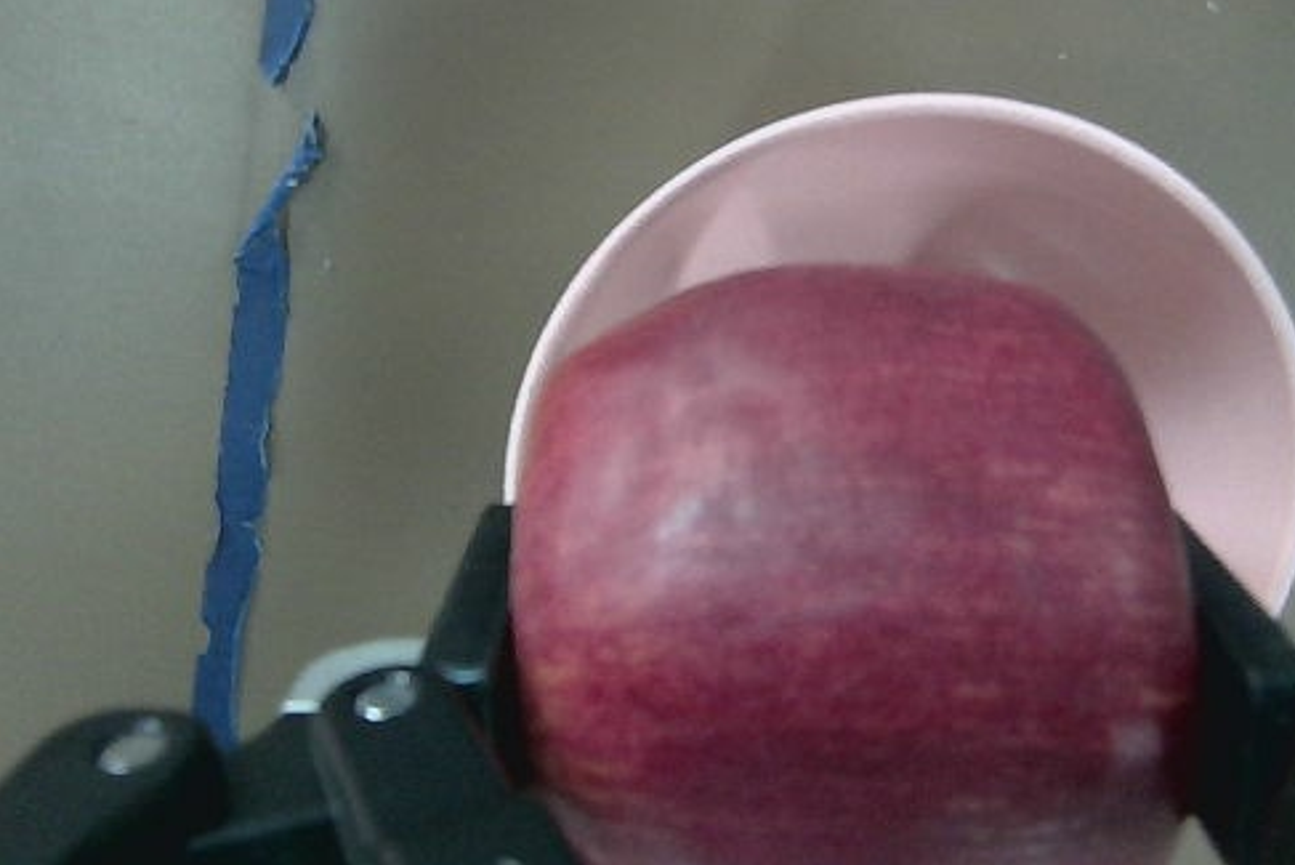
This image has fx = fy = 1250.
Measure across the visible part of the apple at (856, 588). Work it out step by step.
Actual size ≈ 7.1 cm
Endpoints: (511, 588), (1187, 588)
Apparent size = 1187 − 511 = 676 px
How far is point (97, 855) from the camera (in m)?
0.088
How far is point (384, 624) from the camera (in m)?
0.246
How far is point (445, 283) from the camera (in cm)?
23.0
